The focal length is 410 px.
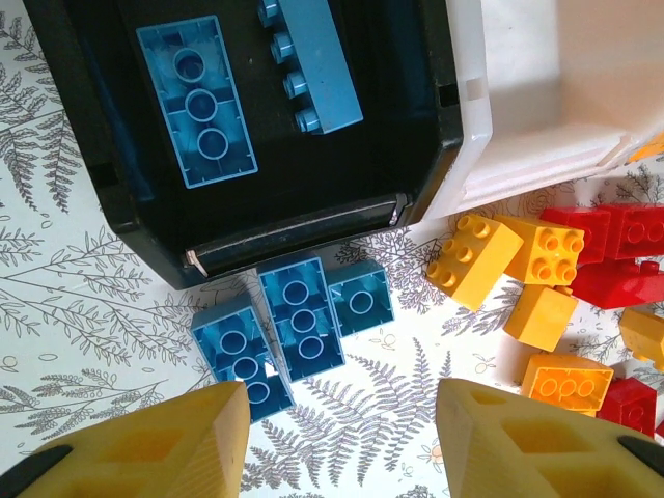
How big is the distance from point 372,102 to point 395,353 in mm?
150

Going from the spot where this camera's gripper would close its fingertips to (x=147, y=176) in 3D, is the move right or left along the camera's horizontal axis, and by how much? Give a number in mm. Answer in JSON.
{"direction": "left", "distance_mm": 71}

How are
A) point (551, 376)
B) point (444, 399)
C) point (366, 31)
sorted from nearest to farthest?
point (444, 399) → point (366, 31) → point (551, 376)

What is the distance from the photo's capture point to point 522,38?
0.22m

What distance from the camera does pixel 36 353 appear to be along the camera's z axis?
0.20 metres

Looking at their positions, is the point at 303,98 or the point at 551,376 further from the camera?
the point at 551,376

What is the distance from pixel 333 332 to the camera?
21.4 cm

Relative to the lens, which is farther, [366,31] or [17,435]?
[17,435]

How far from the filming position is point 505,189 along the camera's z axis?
201 millimetres

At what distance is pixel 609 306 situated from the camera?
0.24 meters

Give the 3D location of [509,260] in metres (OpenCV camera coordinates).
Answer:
(0.094, 0.006, 0.217)

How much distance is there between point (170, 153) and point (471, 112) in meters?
0.13

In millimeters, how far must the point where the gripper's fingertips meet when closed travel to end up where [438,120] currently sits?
97

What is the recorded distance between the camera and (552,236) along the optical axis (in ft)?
0.68

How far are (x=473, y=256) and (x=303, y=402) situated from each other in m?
0.13

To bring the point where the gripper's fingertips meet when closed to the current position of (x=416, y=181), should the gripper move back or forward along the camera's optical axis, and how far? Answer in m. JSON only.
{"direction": "forward", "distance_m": 0.074}

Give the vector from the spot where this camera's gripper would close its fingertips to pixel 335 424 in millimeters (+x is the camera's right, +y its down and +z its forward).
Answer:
(-2, 77, 162)

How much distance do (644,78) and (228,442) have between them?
0.752ft

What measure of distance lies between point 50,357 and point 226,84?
16.2 centimetres

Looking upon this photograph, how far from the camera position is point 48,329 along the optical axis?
19.9 centimetres

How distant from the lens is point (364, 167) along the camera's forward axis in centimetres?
21.2

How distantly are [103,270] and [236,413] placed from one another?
0.15m

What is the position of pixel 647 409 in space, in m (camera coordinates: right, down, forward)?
(0.229, 0.117, 0.293)

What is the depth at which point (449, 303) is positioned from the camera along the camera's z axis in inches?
9.98

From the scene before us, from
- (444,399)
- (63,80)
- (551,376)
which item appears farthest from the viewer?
(551,376)

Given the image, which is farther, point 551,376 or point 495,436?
point 551,376

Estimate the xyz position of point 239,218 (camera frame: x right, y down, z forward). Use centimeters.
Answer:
(-4.9, -1.6, 20.4)
